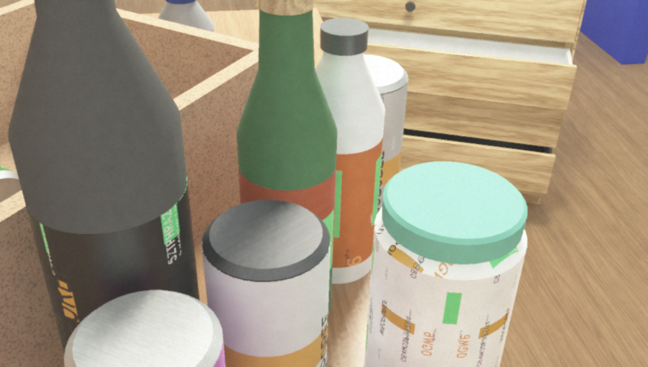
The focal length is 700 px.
Input: How far into the scene is the surface at (378, 352), counting from the camera?
1) 15 inches 2) 31 inches 3) 7 inches
Output: 1
Input: How far into the scene is the surface at (386, 189), counting from the camera?
1) 24 inches 2) 14 inches
Output: 2
Input: How far into the scene is the jar at (444, 267), counting from the camera?
1) 2 inches 2) 4 inches 3) 7 inches 4) 13 inches
Output: 4
Input: How far into the scene is the surface at (16, 187), counting from the camera?
1) 10 inches 2) 40 inches 3) 20 inches
Output: 3
Input: How far into the scene is the surface at (512, 207), counting from the camera?
1) 7 inches 2) 13 inches 3) 4 inches 4) 23 inches
Output: 2
Input: How far into the scene is the surface at (405, 326), counting from the camera?
1) 27 inches 2) 14 inches
Output: 2
Input: depth from camera for the surface at (9, 20)
1) 14 inches 2) 4 inches 3) 8 inches 4) 25 inches
Output: 4
Input: The surface at (243, 363) is how far from the camera?
1) 5 inches 2) 15 inches 3) 9 inches
Output: 2
